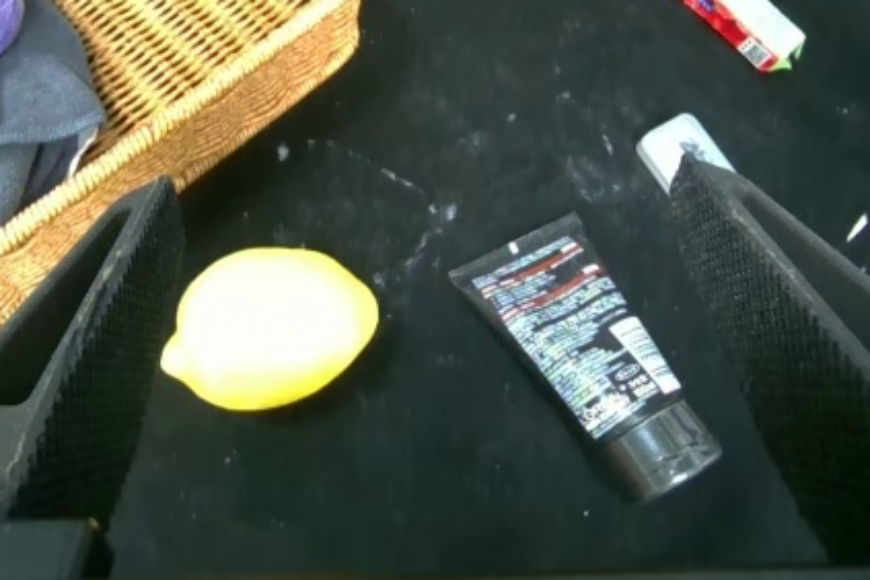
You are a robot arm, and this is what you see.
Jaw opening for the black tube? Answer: approx. 5.2cm
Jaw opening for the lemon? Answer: approx. 6.6cm
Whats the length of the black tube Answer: approx. 12.9cm
